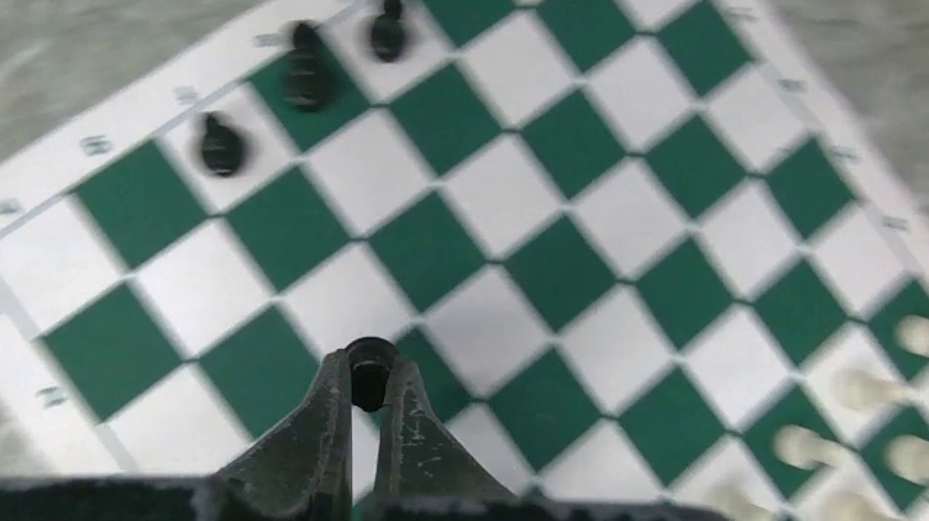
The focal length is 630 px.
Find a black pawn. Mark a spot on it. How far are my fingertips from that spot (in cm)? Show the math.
Where the fingertips would meet: at (380, 373), depth: about 14.9 cm
Black pawn: at (219, 140), depth: about 21.4 cm
Ahead = object depth - fingertip depth = 21.4 - 14.9 = 6.5 cm
Right of the fingertips: about -5.7 cm
Down from the fingertips: about -7.1 cm
Distance = sqrt(ahead^2 + right^2 + down^2) = sqrt(6.5^2 + (-5.7)^2 + (-7.1)^2) = 11.2 cm
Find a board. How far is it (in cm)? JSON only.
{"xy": [586, 200], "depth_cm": 24.8}
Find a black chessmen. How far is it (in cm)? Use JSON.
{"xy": [310, 79], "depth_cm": 22.1}
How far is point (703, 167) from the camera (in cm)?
25.6
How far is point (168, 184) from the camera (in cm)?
22.6
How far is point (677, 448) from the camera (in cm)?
24.3
